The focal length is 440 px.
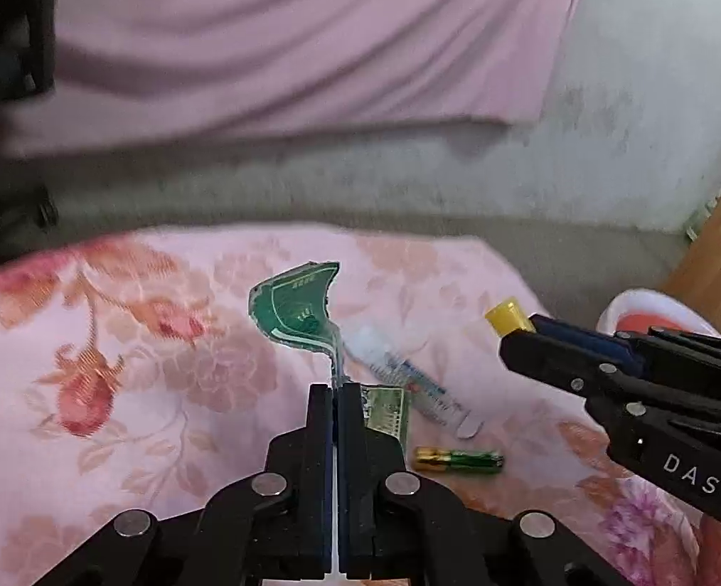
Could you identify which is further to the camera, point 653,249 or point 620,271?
point 653,249

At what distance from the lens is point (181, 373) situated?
167mm

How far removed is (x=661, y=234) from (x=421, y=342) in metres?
2.618

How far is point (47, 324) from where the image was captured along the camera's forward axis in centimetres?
15.7

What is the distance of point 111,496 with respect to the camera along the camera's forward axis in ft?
0.368

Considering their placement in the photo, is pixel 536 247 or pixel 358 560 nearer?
pixel 358 560

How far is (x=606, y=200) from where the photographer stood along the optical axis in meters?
1.701

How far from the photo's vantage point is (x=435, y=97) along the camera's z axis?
1.019m

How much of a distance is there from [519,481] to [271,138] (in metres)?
0.991

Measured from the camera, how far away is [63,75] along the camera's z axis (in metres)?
0.628

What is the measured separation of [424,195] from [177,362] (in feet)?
4.006

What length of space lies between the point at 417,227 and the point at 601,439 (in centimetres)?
113.3

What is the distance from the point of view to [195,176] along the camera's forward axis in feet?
3.252

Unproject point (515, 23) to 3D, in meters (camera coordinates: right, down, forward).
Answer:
(0.414, -0.690, 0.921)

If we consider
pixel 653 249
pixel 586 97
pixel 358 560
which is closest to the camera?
pixel 358 560

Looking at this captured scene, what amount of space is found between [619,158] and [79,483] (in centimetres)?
196.2

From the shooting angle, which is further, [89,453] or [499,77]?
[499,77]

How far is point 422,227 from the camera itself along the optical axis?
1.303 m

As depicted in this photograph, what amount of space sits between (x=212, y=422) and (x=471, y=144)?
1.252 metres

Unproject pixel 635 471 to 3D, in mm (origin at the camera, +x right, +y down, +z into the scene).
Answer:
(88, 56, 110)

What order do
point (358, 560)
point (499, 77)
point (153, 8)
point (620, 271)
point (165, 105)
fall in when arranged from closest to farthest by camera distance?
point (358, 560)
point (153, 8)
point (165, 105)
point (499, 77)
point (620, 271)

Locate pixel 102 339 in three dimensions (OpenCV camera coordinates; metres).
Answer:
(-0.110, 0.020, 0.163)

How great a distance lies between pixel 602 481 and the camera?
17.2 centimetres
